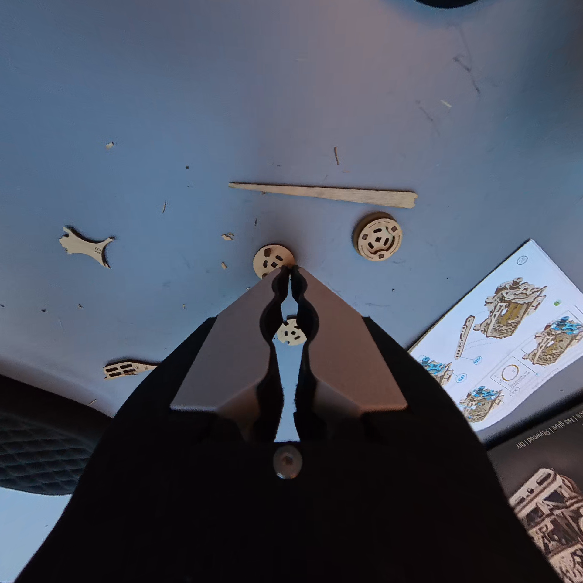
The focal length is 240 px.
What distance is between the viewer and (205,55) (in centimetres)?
10.6

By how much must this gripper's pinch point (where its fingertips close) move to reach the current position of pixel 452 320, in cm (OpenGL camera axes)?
(12.3, -3.5, -3.1)

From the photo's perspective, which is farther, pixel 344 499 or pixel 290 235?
pixel 290 235

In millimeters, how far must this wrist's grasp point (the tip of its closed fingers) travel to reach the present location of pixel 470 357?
171

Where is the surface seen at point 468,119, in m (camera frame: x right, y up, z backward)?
(0.090, 0.087, -0.124)

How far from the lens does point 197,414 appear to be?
0.063 m

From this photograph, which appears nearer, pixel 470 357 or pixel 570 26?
pixel 570 26

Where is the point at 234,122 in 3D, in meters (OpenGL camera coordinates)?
(-0.027, 0.082, -0.118)

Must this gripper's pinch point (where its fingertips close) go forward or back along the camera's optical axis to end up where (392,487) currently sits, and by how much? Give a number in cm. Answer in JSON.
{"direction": "back", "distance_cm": 10.7}

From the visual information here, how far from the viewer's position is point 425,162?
0.132m

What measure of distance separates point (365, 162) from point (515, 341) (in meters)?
0.192

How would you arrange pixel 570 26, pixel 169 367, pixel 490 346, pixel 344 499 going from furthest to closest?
1. pixel 490 346
2. pixel 570 26
3. pixel 169 367
4. pixel 344 499

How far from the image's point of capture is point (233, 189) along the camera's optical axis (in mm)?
132

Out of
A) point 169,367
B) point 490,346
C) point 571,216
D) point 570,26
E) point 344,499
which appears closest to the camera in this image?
point 344,499

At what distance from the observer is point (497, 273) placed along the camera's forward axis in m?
0.168

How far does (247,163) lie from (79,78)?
0.077 m

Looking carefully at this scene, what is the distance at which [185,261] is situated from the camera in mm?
150

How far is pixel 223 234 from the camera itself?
0.471ft

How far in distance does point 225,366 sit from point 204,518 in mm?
37

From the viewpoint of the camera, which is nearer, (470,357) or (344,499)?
(344,499)

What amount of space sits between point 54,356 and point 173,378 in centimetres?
17.4

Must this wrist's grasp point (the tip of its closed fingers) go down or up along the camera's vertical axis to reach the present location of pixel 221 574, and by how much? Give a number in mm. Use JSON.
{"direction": "down", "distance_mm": 56}

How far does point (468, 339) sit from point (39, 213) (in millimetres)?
293

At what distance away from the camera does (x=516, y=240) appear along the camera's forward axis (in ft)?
0.518

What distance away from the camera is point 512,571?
0.038 m

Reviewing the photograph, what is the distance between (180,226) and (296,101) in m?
0.088

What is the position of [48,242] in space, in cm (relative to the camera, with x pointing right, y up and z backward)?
(-13.8, 2.8, -13.9)
